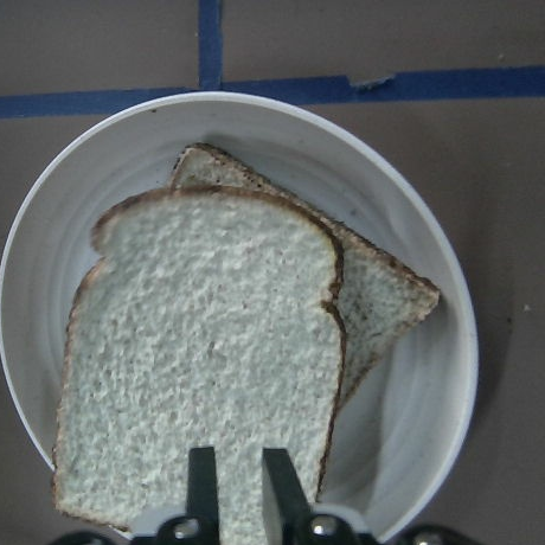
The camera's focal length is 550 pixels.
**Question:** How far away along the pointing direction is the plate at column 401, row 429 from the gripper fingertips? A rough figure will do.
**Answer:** 49 millimetres.

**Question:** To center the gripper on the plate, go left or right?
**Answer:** Right.

